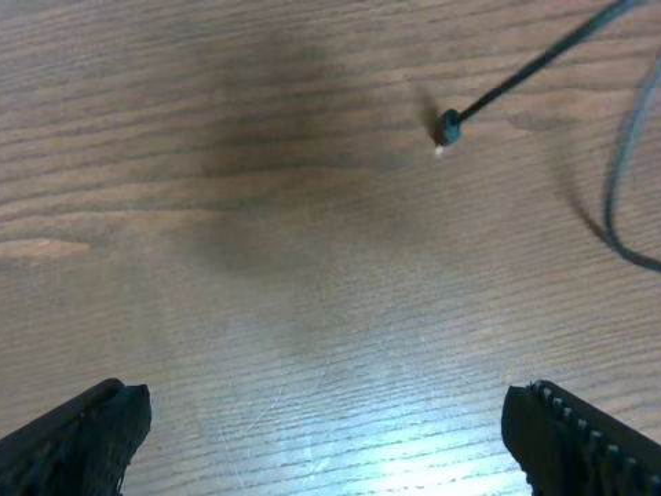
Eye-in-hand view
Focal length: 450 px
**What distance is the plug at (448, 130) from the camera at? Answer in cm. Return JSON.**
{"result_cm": 24.6}

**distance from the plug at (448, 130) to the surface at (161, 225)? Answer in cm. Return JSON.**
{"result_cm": 16.5}

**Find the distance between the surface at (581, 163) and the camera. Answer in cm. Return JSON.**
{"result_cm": 24.7}

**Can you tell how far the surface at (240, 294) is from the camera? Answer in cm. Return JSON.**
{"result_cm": 24.1}

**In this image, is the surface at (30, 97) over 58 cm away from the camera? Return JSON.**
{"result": false}

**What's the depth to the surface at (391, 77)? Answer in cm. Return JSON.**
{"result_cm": 25.1}

